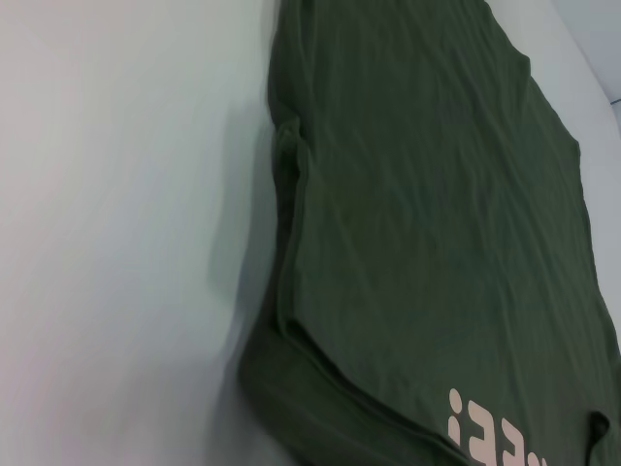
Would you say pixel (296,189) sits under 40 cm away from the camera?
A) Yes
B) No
A
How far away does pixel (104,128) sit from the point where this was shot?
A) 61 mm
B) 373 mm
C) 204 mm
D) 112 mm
C
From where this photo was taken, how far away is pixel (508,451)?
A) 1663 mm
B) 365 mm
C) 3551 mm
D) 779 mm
B
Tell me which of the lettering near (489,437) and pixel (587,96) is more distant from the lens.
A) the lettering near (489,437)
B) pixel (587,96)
B
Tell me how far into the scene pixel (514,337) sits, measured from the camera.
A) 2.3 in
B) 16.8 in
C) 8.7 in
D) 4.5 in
B
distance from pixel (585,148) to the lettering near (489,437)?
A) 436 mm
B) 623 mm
B
